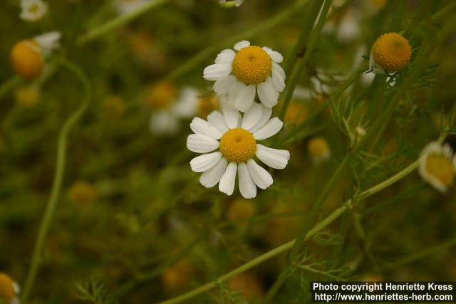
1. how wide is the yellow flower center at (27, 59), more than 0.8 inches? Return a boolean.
false
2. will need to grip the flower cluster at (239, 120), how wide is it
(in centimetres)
1.7 centimetres
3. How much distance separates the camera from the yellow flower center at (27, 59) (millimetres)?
209 millimetres
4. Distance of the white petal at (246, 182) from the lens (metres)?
0.162 metres
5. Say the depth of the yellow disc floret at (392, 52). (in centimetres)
15.2 centimetres
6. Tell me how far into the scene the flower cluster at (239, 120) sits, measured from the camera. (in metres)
0.167 metres
